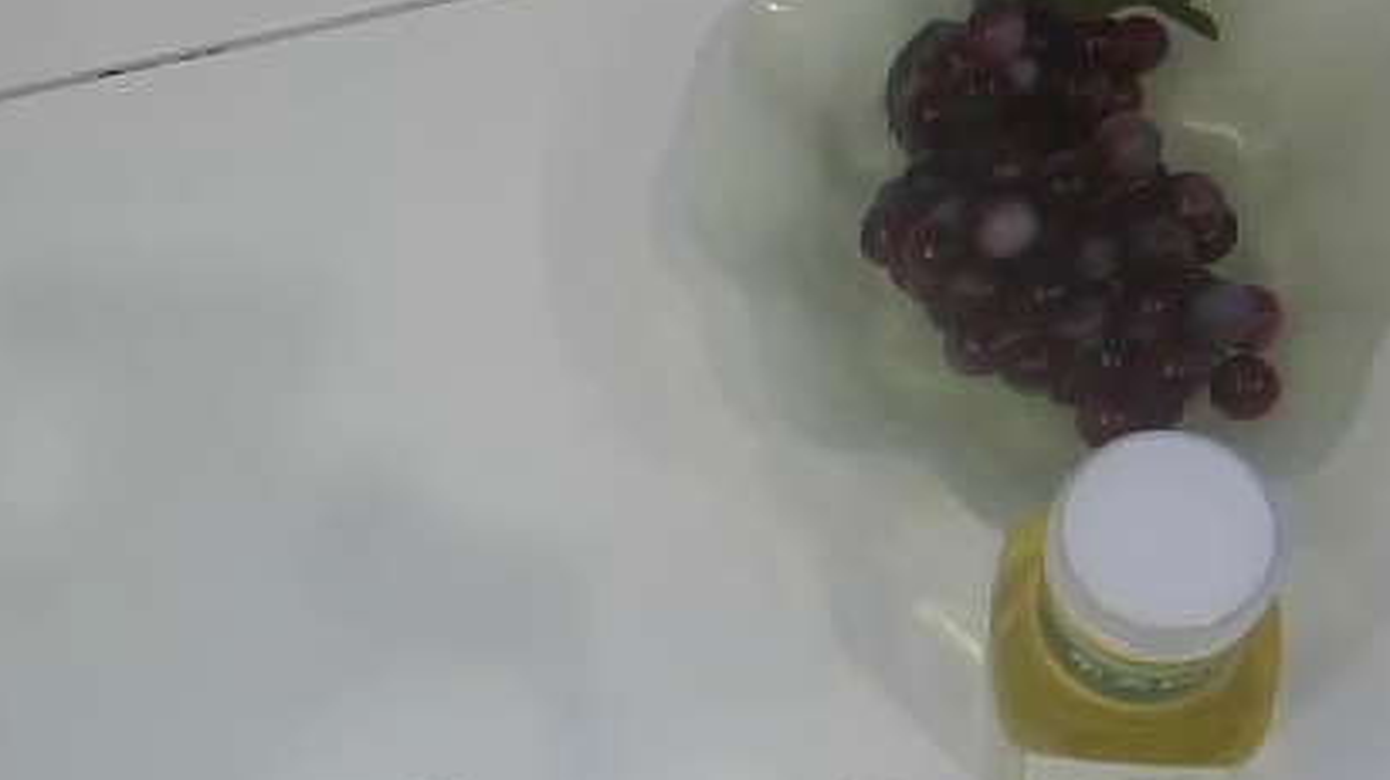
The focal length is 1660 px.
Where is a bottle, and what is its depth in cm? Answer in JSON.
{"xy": [1137, 629], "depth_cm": 30.0}
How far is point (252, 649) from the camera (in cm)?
55.5
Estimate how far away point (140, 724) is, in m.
0.554
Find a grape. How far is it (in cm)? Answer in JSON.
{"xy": [1242, 391], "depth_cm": 46.9}
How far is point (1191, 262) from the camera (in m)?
0.454
